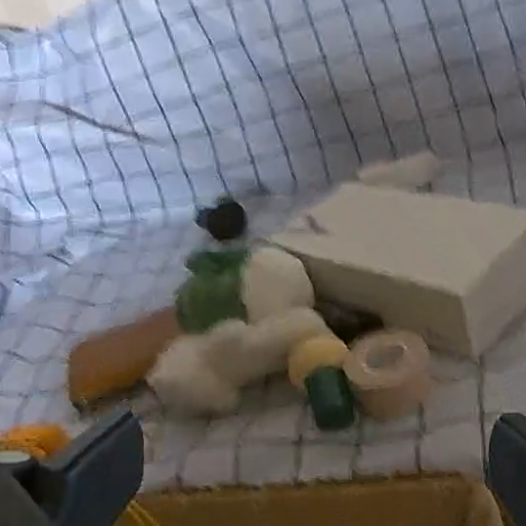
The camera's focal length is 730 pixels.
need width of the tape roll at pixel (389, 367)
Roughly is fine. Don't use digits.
Five centimetres
